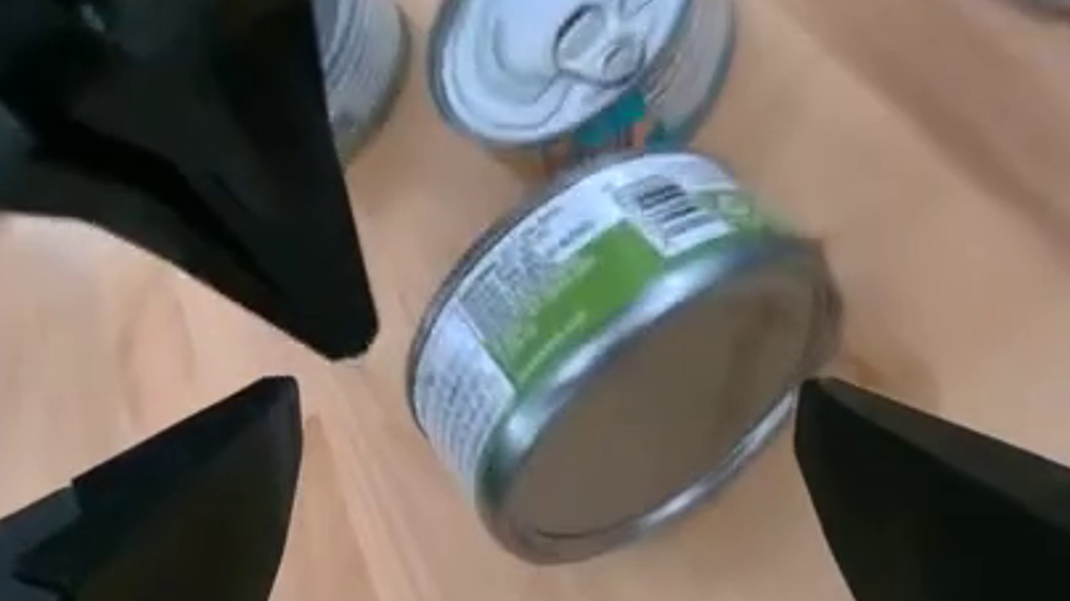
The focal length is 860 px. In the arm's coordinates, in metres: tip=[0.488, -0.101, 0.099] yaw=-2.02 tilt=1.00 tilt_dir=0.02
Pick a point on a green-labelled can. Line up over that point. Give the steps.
Green-labelled can: pixel (621, 348)
Where the gripper would land: (806, 553)
Error right in the picture: about -0.002 m
Error up in the picture: about 0.020 m
Picture right, in the arm's axes = (cos(yaw), sin(yaw)) = (cos(-2.02), sin(-2.02)) = (-0.434, -0.901)
Picture up, in the arm's axes = (-sin(yaw), cos(yaw)) = (0.901, -0.434)
Move = error right * picture right + error up * picture up = -0.002 * (-0.434, -0.901) + 0.020 * (0.901, -0.434) = (0.019, -0.007) m
Goal = tip + move = (0.488, -0.101) + (0.019, -0.007) = (0.507, -0.108) m
Distance to move = sqrt(0.019^2 + (-0.007)^2) = 0.02025 m
Lined up before moving (within 0.02 m)? 0.02025 >= 0.02, so no
